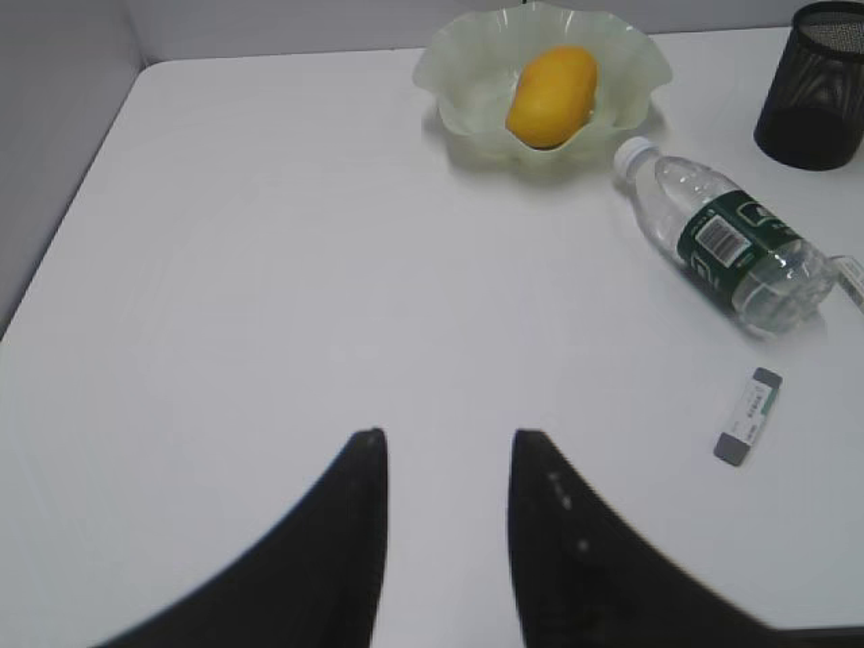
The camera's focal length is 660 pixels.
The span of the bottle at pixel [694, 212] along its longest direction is 178 mm.
